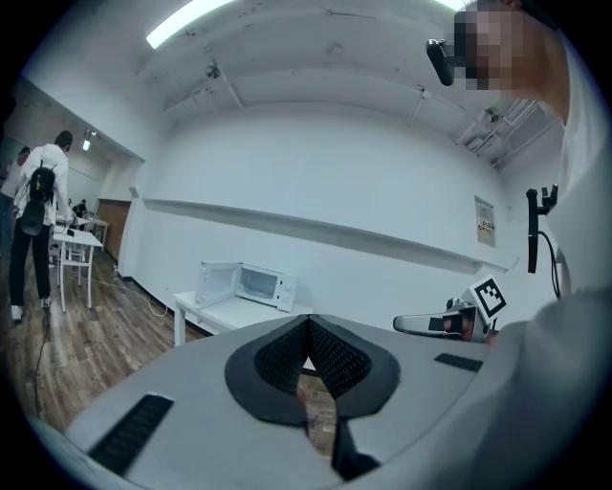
For this image, is the point at (200, 278) less than 430 millimetres away from the camera?
Nope.
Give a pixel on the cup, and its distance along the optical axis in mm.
Not found.
The microwave: less than 700 millimetres from camera?
Nope.
